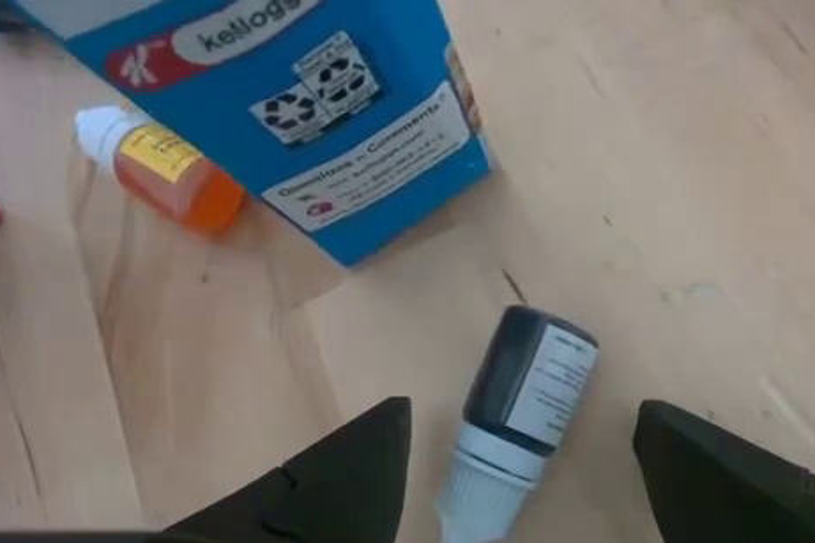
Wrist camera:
[request] Seen from behind a backlit sign showing this photo, does the dark food-colouring tube at (515, 416) appear to the left or right of the orange tube at (161, 168)?
[reply] left
[request] If a sideways scanning beam hits the dark food-colouring tube at (515, 416) after the orange tube at (161, 168), is it travelling toward the right or left?
[reply] right
[request] If the robot kept only the right half of the image, would the part of the blue cereal box at (274, 107) still be visible?
[reply] no
[request] With image rows numbered from the top starting at zero, is the row number of the orange tube at (161, 168) smaller than that of the dark food-colouring tube at (515, 416)?
[reply] yes
[request] For someone standing in front of the camera and facing it, is the blue cereal box at (274, 107) to their right or left?
[reply] right
